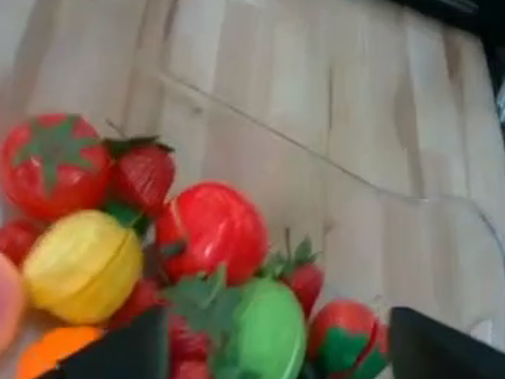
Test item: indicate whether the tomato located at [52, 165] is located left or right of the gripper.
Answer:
The side of the gripper that the tomato located at [52, 165] is on is the left.
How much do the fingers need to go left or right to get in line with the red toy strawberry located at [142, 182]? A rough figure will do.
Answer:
Relative to the jaws, the side-to-side position of the red toy strawberry located at [142, 182] is 6 cm left.
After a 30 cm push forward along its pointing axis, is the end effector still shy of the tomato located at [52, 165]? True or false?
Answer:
False.
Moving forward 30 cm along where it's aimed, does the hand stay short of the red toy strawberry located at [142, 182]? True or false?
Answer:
False.
